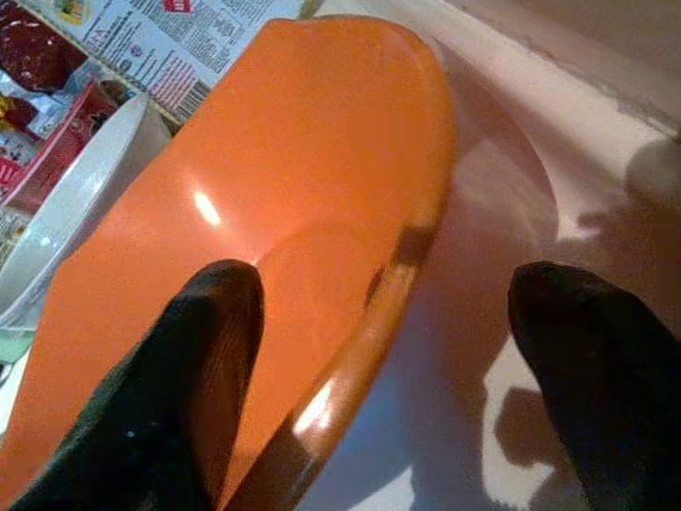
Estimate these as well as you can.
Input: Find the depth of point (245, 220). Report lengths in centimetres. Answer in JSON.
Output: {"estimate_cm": 20.2}
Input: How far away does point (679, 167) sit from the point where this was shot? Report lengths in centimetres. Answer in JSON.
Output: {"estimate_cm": 8.2}
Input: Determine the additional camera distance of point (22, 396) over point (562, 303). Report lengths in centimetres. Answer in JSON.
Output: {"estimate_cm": 10.0}
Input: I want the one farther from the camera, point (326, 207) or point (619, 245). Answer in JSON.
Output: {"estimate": "point (326, 207)"}
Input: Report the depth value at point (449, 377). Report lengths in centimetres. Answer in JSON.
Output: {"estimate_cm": 12.0}
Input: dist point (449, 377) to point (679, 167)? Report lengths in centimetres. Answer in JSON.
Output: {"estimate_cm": 6.8}
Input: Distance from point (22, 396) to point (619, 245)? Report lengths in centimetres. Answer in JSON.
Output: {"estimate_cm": 20.0}
